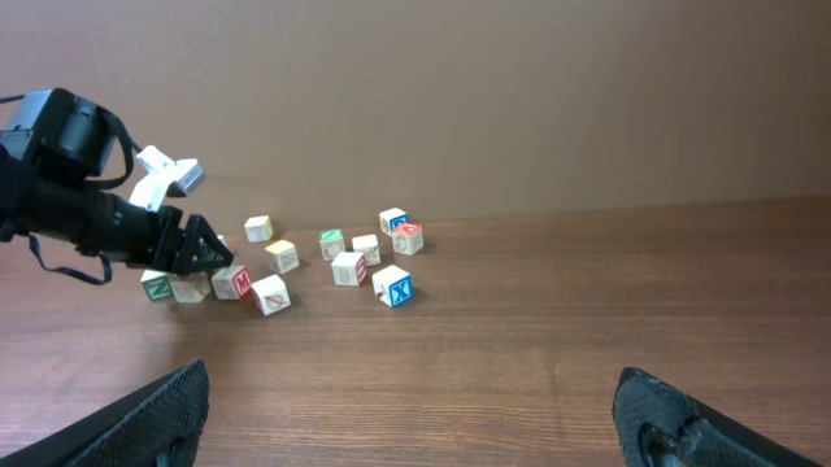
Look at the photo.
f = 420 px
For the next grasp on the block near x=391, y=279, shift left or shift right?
Left.
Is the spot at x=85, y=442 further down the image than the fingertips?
Yes.
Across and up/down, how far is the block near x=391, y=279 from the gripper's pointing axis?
Left 2.3 centimeters; down 16.0 centimeters.
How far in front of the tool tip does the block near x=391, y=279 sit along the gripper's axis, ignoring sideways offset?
31.4 centimeters.
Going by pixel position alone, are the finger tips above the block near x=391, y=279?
No.
